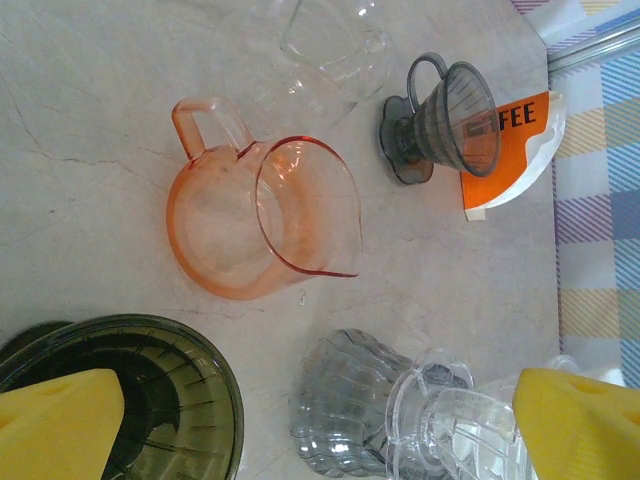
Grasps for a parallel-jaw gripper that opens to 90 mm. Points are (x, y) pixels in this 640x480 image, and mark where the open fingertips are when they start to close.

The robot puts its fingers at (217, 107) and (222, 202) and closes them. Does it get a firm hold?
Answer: No

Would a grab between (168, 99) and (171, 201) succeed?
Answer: No

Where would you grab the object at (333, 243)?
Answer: [[259, 136], [273, 291]]

